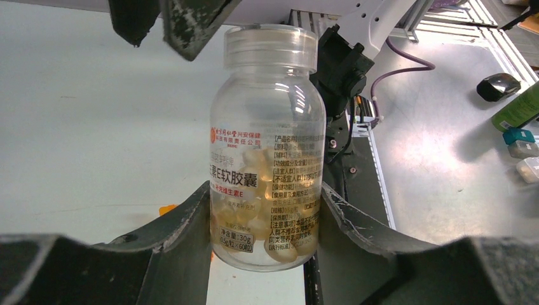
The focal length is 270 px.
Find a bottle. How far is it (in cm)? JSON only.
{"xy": [268, 110], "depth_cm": 10.1}
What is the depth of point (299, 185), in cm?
10.6
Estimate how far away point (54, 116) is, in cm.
43.6
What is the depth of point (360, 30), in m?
0.363
